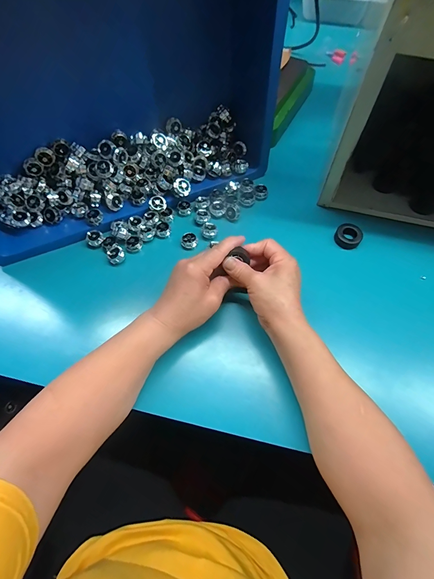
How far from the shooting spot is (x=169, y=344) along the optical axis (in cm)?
34.3

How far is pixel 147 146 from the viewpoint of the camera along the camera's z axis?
1.512 ft

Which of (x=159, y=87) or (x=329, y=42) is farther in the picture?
(x=329, y=42)

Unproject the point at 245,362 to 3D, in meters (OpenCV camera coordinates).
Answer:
(0.035, 0.090, 0.370)

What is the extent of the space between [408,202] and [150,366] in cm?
47.9

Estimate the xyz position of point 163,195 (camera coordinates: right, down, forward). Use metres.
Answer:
(-0.085, -0.149, 0.472)

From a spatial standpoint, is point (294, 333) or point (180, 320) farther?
point (180, 320)

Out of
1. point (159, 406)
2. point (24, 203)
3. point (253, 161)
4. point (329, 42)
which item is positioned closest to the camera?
point (159, 406)

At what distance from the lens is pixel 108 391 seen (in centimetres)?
31.1

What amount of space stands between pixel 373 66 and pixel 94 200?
15.37 inches

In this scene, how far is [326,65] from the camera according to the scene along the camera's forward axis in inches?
27.72

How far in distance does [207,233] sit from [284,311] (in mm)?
190

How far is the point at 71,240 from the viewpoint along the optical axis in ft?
1.485

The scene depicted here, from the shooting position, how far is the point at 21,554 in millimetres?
232

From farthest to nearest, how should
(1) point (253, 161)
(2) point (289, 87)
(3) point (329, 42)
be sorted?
(3) point (329, 42)
(2) point (289, 87)
(1) point (253, 161)

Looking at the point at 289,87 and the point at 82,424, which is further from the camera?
the point at 289,87

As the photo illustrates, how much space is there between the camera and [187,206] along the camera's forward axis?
0.481 m

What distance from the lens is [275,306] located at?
324mm

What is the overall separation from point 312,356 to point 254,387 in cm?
9.3

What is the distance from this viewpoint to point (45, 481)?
27.5cm

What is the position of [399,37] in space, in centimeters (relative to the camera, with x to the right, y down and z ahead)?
(17.6, -24.4, 28.8)

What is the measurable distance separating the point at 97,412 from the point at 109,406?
0.013 m

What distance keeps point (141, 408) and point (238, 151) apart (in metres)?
0.427
